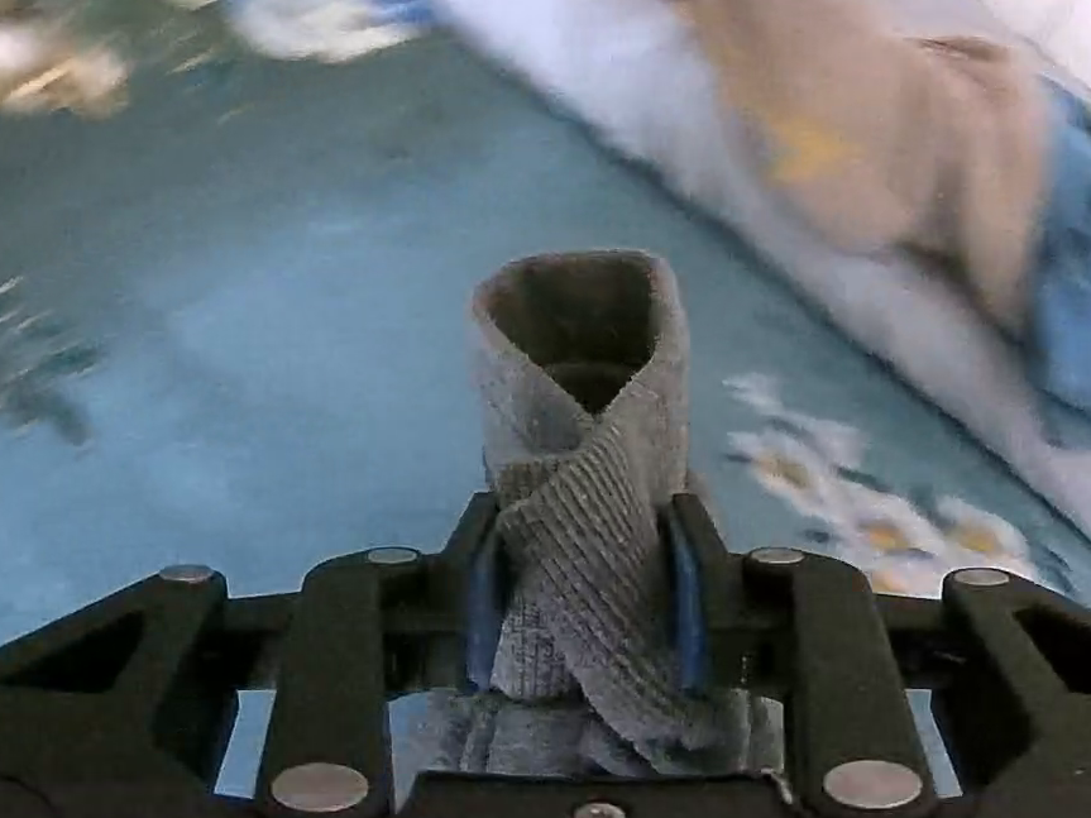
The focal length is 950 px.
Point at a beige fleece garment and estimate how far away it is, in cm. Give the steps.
Position in the image: (894, 137)
Opposite edges: (814, 226), (905, 35)
Size in the image = √((905 - 814)² + (226 - 35)²) = 212 px
Physical size ≈ 12.1 cm
Depth = focal length × physical size / size in the image = 950 × 12.1 / 212 = 54.2 cm
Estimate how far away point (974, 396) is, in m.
0.534
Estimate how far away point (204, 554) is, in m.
0.270
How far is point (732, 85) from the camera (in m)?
0.546
